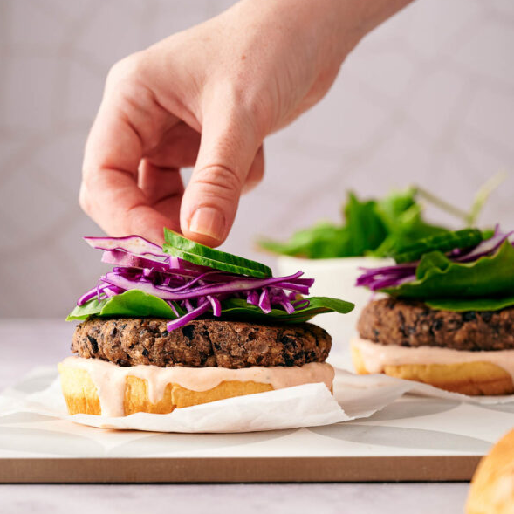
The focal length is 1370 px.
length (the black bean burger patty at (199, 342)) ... 10 centimeters
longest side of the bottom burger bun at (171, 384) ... 10 centimeters
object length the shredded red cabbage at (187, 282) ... 9 centimeters
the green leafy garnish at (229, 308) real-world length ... 11 centimeters
